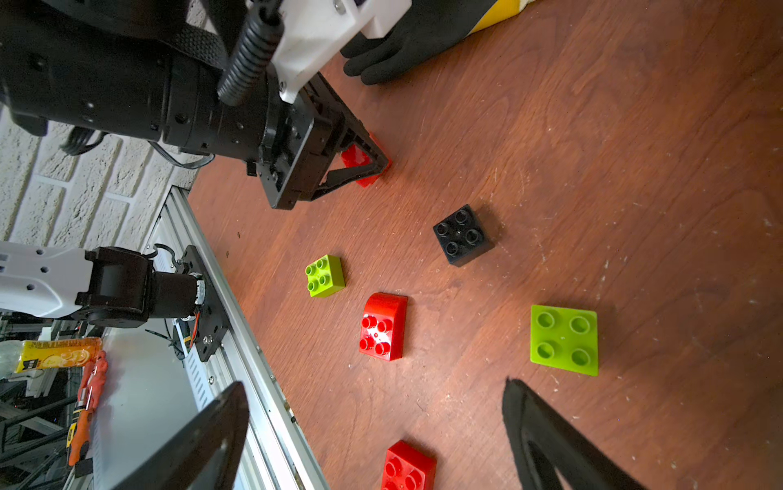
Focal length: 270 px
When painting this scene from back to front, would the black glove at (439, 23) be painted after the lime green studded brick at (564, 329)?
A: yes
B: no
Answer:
B
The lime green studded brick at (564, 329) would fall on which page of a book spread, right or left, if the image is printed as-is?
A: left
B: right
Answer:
B
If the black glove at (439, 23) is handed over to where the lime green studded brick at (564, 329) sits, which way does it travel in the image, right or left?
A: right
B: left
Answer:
A
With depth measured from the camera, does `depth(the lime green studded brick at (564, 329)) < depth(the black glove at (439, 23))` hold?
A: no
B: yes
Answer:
B
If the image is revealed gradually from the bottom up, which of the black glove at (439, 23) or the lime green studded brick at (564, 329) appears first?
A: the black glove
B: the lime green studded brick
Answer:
B
